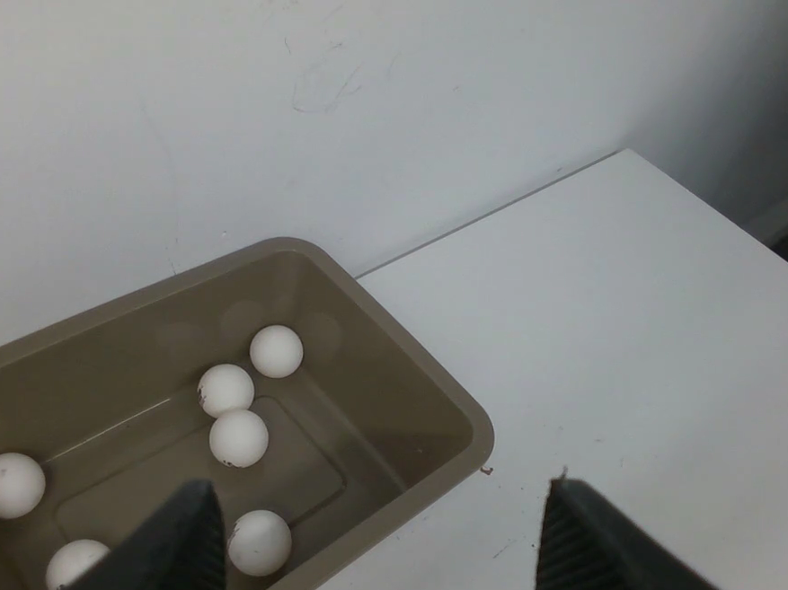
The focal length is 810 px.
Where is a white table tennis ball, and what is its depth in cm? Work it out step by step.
Position in the image: (9, 479)
Edge pixels: (10, 453), (10, 518)
Size in pixels = 518 − 453 = 65 px
True size ≈ 4.0 cm
Distance from the camera = focal length × true size ÷ size in pixels = 810 × 4.0 ÷ 65 = 49.8 cm
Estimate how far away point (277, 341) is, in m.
0.602
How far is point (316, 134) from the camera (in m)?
0.555
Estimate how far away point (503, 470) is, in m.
0.610
